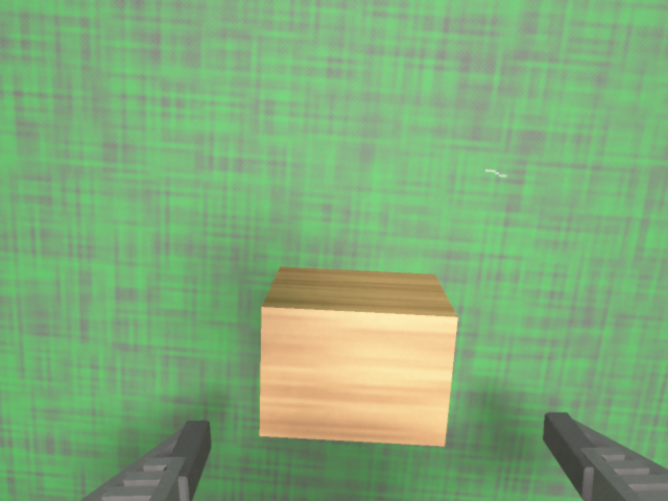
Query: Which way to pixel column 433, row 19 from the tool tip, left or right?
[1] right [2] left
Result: 1
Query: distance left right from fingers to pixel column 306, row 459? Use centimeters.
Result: left by 2.0 cm
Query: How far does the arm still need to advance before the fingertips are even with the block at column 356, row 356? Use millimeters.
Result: 10 mm
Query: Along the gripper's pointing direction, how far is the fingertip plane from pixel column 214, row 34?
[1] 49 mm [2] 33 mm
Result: 1
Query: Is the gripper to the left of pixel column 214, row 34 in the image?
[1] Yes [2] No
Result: 2
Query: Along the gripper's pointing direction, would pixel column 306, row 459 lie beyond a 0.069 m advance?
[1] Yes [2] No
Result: 2
